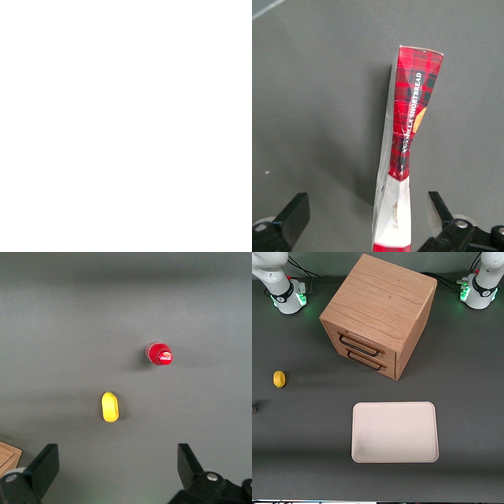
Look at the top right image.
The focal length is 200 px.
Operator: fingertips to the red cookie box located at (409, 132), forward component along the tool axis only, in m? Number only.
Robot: 0.023
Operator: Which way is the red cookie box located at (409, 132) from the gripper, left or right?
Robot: right
